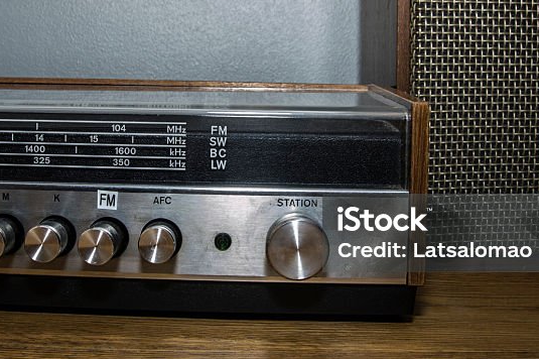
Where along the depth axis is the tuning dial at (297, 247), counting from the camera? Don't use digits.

forty-one centimetres

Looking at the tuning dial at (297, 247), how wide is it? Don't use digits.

three centimetres

